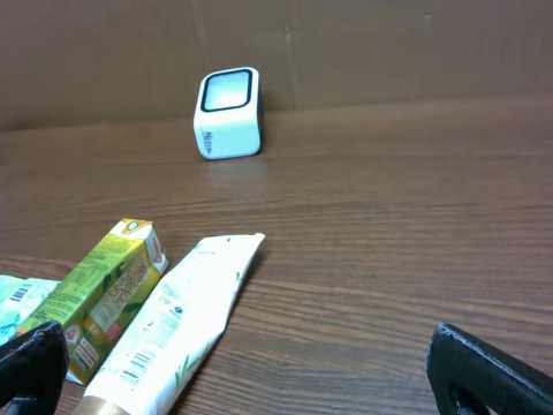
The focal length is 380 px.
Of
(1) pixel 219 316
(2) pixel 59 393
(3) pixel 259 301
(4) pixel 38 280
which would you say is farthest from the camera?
(4) pixel 38 280

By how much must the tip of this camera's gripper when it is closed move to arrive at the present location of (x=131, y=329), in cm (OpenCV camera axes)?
(-9.4, 5.2, 16.2)

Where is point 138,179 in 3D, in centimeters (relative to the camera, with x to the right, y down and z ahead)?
(-19.9, -4.1, 52.5)

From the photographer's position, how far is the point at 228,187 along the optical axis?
46.9 centimetres

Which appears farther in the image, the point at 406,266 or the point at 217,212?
the point at 217,212

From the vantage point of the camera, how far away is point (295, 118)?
24.01 inches

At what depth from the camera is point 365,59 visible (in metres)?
0.57

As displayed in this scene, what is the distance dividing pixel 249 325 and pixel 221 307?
0.03 metres

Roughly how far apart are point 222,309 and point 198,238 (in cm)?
11.8

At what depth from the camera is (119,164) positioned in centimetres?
58.0

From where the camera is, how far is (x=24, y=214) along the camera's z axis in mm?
497

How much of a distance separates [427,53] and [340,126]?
0.514 feet

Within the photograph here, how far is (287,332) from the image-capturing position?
28.9 centimetres

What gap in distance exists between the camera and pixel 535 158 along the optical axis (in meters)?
0.42

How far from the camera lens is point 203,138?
0.51 m

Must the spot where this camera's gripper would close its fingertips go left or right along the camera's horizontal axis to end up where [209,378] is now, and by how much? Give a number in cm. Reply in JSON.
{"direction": "left", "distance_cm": 4.1}

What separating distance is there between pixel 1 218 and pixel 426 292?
54.6 cm

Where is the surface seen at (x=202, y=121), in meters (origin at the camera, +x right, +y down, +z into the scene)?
(-0.102, -0.117, 0.503)

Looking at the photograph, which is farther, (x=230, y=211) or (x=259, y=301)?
(x=230, y=211)

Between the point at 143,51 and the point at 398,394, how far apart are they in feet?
2.11

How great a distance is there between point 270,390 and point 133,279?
14.9 cm

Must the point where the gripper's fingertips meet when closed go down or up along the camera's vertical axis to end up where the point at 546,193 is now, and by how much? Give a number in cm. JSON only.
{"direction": "up", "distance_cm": 4.8}

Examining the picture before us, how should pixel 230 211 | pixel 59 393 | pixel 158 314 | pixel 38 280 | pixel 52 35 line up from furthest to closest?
pixel 52 35 → pixel 230 211 → pixel 38 280 → pixel 158 314 → pixel 59 393

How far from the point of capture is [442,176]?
419 millimetres

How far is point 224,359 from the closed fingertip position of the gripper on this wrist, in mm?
201

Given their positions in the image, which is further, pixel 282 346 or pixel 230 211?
pixel 230 211

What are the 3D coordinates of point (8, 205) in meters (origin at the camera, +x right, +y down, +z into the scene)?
(-0.403, -0.003, 0.527)
